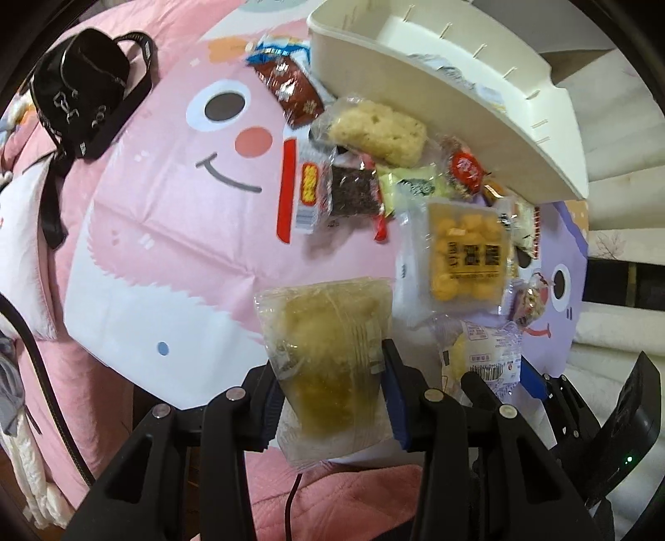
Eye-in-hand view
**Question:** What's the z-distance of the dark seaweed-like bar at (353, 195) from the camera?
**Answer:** 18.1cm.

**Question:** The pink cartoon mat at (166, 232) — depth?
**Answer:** 18.6cm.

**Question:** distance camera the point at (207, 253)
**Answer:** 19.1cm.

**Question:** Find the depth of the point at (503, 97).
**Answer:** 21.2cm.

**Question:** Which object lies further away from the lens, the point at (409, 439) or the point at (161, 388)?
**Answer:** The point at (161, 388).

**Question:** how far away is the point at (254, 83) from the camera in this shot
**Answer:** 19.2cm.

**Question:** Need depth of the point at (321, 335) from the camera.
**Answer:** 9.7cm.

